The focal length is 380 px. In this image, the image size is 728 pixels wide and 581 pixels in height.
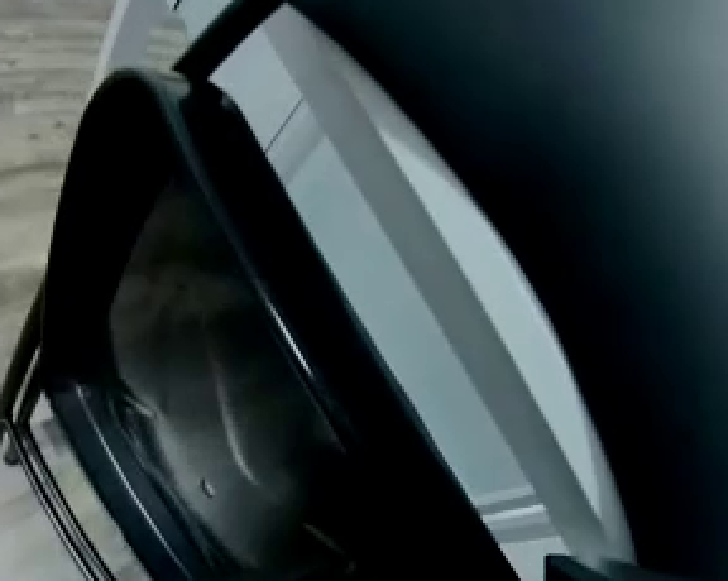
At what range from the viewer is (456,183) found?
0.596ft

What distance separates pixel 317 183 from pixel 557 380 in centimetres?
100.9

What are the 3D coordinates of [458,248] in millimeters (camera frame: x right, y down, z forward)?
(46, -22, 187)

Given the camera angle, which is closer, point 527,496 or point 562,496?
point 562,496

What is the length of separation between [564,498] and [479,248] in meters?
0.15

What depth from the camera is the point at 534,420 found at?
17.7 cm

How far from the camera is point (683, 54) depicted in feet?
0.37

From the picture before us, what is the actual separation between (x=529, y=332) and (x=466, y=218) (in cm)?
6.3

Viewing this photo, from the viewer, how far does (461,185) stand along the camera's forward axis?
18.1 cm

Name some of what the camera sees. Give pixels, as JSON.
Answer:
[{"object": "rounded backrest", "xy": [653, 193]}]

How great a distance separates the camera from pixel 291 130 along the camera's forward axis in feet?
3.57

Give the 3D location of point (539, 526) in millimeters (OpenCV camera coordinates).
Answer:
(417, 572, 741)

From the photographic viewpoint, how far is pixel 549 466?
0.579 ft

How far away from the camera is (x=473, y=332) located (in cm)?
19.8

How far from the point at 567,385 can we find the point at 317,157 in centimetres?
101.5

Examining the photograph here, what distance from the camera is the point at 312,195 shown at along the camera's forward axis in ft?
3.65
